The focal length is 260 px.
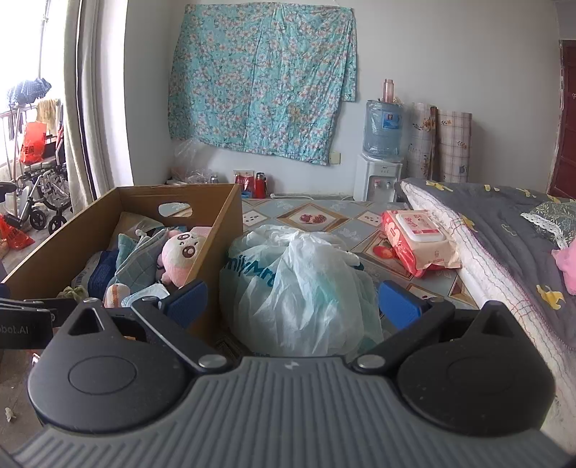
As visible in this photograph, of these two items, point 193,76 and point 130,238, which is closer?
point 130,238

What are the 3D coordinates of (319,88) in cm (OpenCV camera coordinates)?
(19.0, -95.6, 173.8)

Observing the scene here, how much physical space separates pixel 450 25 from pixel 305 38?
1172mm

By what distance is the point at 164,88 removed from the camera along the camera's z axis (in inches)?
68.86

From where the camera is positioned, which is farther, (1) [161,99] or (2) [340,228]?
(1) [161,99]

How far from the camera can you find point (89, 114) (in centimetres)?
128.4

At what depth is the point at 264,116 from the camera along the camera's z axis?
1852 millimetres

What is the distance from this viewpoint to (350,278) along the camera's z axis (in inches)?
11.88

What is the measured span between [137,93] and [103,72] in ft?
1.049

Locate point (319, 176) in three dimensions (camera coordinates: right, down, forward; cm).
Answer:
(20.5, -35.6, 203.8)

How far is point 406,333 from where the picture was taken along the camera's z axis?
0.068 meters

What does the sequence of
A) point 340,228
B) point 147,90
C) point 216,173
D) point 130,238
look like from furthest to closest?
point 216,173
point 147,90
point 340,228
point 130,238

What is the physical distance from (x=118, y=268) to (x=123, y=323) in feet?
1.154

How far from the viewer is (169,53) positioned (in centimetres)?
168.8

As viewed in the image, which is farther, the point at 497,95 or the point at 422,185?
the point at 497,95

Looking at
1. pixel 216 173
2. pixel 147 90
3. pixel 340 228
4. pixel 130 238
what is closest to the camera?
pixel 130 238

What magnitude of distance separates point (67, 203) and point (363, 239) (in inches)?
85.28

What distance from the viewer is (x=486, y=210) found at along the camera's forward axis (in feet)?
1.971

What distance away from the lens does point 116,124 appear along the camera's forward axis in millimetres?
1412

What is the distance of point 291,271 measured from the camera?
0.310 metres

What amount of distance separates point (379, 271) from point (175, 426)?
0.463 metres

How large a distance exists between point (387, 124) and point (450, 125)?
1.728 feet

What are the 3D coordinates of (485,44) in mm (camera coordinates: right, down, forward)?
(1575, -1463, 1405)
